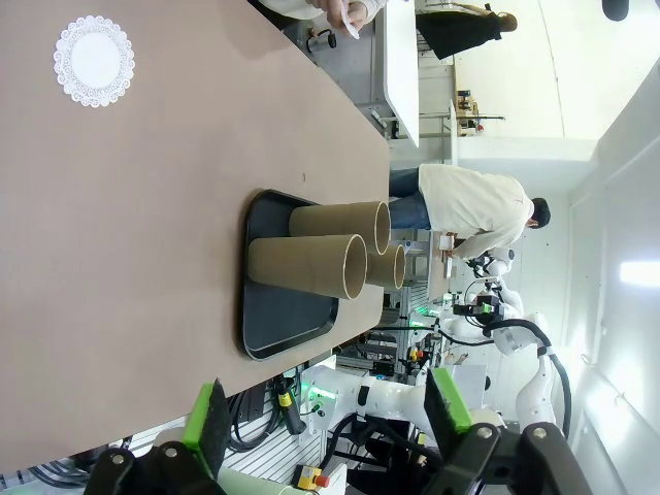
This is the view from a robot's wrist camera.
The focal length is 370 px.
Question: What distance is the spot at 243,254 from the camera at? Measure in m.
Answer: 0.524 metres

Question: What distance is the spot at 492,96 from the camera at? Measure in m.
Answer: 4.074 metres

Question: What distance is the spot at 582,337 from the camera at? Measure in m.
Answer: 3.707 metres

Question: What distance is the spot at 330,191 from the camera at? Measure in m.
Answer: 0.779 metres

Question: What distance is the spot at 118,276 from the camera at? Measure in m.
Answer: 0.334 metres

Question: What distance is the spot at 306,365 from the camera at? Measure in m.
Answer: 1.024 metres

